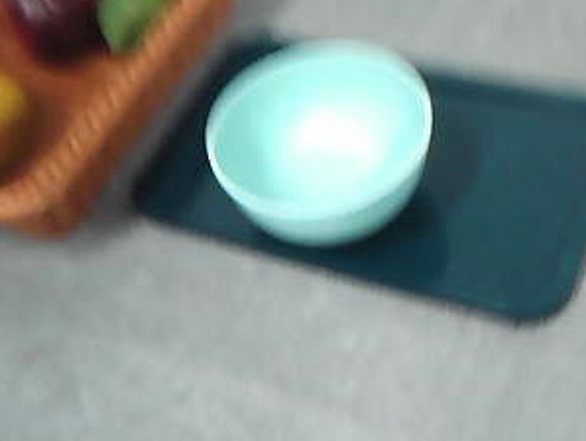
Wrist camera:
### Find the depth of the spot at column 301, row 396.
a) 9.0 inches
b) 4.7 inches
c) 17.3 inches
c

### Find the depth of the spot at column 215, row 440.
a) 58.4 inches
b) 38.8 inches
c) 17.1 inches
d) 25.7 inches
c

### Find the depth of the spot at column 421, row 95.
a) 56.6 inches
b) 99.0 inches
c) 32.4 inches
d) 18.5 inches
d

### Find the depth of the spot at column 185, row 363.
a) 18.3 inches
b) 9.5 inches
a

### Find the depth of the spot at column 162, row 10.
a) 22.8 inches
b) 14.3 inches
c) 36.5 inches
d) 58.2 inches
a

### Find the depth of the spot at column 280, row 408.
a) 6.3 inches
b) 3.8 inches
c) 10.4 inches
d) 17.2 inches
d

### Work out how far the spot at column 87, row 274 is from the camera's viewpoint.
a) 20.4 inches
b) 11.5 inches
a

